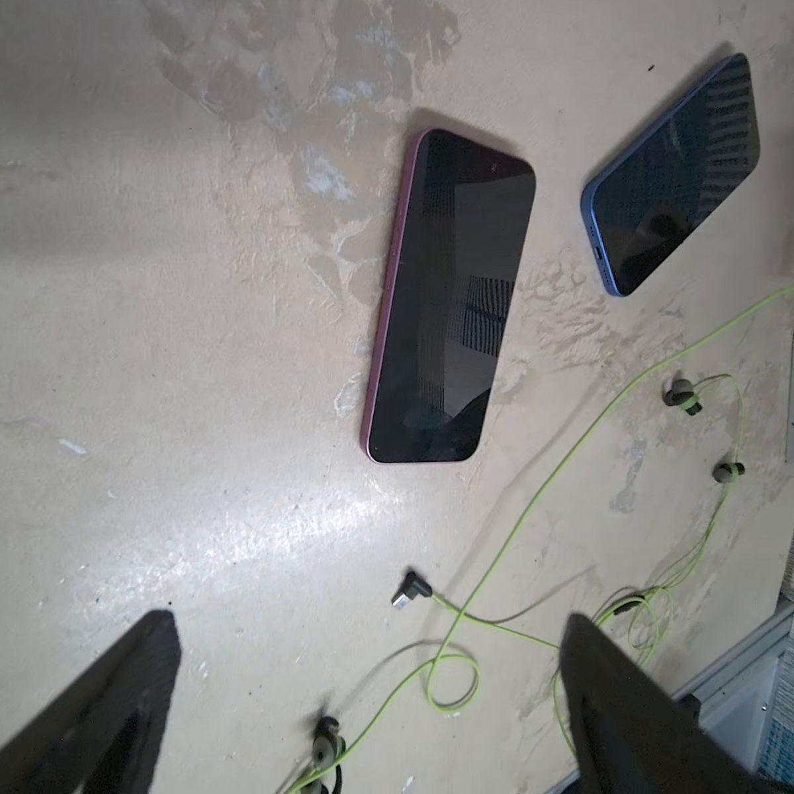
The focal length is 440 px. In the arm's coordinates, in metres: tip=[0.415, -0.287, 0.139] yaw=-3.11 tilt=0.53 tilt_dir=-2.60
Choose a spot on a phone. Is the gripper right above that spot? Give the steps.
Phone: pixel (465, 202)
Where the gripper would land: (258, 456)
Gap right in the image ~ 0.098 m
Gap up in the image ~ 0.102 m
Image right, in the arm's axes = (cos(yaw), sin(yaw)) = (cos(-3.11), sin(-3.11)) = (-1.000, -0.032)
Image up, in the arm's axes = (-sin(yaw), cos(yaw)) = (0.032, -1.000)
Move = gap right * image right + gap up * image up = 0.098 * (-1.000, -0.032) + 0.102 * (0.032, -1.000) = (-0.095, -0.105) m
New position = tip + move = (0.415, -0.287) + (-0.095, -0.105) = (0.320, -0.392) m
Distance to move = sqrt((-0.095)**2 + (-0.105)**2) = 0.142 m
Lined up (within 0.02 m)? 0.142 >= 0.02, so no
